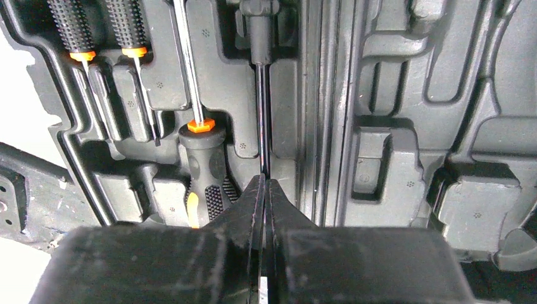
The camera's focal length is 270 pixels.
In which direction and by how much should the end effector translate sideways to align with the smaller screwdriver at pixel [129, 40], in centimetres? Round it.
6 centimetres to the left
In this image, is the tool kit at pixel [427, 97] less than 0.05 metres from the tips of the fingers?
nope
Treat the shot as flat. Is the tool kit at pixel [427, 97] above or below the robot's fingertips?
above
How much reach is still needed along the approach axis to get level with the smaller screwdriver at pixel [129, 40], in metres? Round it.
0.04 metres
